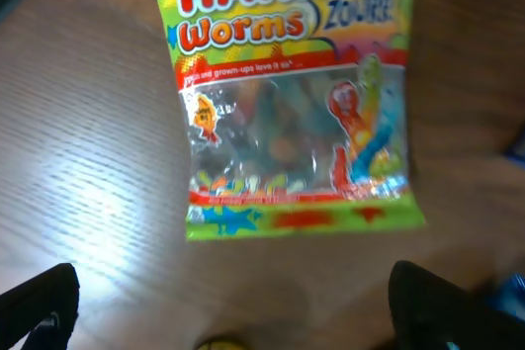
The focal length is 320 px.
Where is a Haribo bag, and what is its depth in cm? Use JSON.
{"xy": [289, 59], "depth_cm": 16.5}
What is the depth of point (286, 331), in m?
0.24
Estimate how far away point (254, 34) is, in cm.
16.2
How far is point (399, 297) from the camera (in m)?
0.09
